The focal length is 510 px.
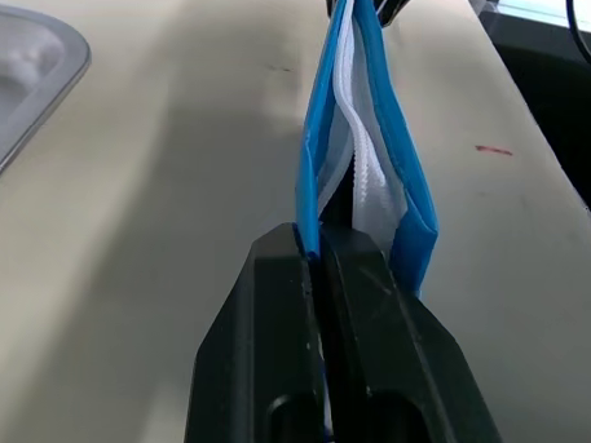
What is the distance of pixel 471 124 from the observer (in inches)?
11.38

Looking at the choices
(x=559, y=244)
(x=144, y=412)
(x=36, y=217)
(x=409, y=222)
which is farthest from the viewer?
(x=559, y=244)

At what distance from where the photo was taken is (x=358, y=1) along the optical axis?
0.14 metres

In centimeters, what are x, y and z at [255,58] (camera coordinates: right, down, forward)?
(-2.3, -9.6, 29.2)

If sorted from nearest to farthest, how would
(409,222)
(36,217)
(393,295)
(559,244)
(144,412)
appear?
(393,295)
(409,222)
(144,412)
(36,217)
(559,244)

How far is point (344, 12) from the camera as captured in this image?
0.14 m

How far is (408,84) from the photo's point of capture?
12.24 inches

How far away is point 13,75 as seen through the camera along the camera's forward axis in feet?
0.77

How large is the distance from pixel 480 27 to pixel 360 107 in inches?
13.75

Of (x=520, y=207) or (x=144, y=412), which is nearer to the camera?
(x=144, y=412)

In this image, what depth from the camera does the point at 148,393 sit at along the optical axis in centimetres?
13.9

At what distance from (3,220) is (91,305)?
50 millimetres

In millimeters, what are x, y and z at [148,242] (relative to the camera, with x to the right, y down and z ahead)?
(-52, 7, 176)

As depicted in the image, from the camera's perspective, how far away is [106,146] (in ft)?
0.69

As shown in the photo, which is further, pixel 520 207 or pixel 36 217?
pixel 520 207

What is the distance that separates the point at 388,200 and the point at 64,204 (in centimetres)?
13.1

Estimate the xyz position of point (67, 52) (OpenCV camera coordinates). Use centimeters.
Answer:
(-10.6, -7.9, 22.5)

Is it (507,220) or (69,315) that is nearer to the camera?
(69,315)

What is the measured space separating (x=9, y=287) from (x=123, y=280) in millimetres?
34

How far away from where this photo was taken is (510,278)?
20.4 centimetres

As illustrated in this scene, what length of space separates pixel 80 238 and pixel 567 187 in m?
0.23

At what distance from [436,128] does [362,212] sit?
0.20 meters

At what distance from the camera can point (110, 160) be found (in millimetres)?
203
